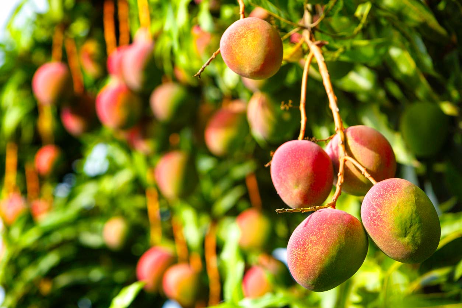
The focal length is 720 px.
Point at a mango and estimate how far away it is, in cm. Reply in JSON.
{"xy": [326, 249], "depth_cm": 76.5}
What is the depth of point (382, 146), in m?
0.87
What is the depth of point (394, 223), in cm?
76.1
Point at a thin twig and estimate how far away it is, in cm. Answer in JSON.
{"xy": [338, 128], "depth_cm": 84.1}
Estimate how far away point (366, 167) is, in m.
0.85
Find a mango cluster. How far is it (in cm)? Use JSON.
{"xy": [339, 229], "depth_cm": 77.2}
